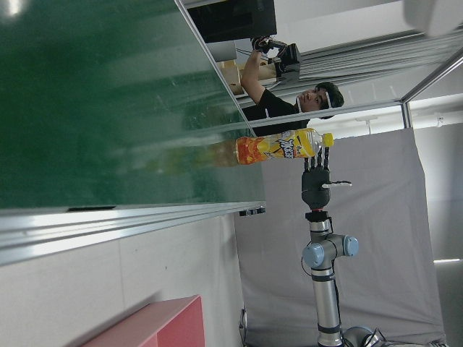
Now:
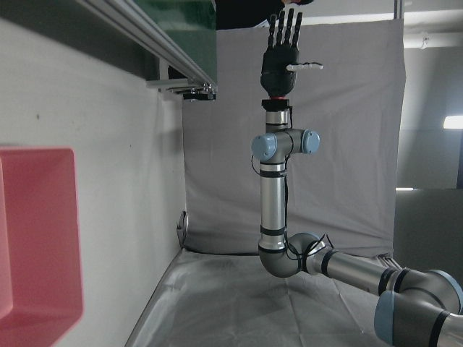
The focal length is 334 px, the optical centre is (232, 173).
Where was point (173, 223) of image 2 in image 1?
[236, 323]
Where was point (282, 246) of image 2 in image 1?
[339, 343]
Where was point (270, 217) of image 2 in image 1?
[326, 316]
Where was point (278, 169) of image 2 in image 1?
[328, 273]
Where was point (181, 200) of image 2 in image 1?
[239, 299]
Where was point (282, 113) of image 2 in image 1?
[323, 222]
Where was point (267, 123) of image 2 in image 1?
[311, 231]
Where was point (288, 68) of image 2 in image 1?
[323, 186]
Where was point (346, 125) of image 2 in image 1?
[379, 220]
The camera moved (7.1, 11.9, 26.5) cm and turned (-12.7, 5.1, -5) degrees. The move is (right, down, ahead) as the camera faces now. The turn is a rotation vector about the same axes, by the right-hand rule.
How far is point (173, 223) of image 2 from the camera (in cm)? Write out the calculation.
Match in image 1: (236, 323)
Lens distortion: small
With the camera's turn undone = (236, 323) rotated by (12.7, -5.1, 5) degrees = (198, 240)
Disparity in x = 198 - 173 = 25 px
Pixels from centre = 198 - 232 = -34 px
Depth = (focal length · move right - pixels from centre · move ahead) / disparity = (334 · 7.1 - (-34) · 26.5) / 25 = (2371.4 - (-901)) / 25 = 3272.4 / 25 = 130.9 cm
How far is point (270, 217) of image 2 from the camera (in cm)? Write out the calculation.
Match in image 1: (326, 316)
Lens distortion: small
With the camera's turn undone = (326, 316) rotated by (12.7, -5.1, 5) degrees = (281, 239)
Disparity in y = 239 - 217 = 22 px
Pixels from centre = 239 - 173 = 66 px
Depth = (focal length · move down - pixels from centre · move ahead) / disparity = (334 · 11.9 - 66 · 26.5) / 22 = (3974.6 - 1749) / 22 = 2225.6 / 22 = 101.2 cm
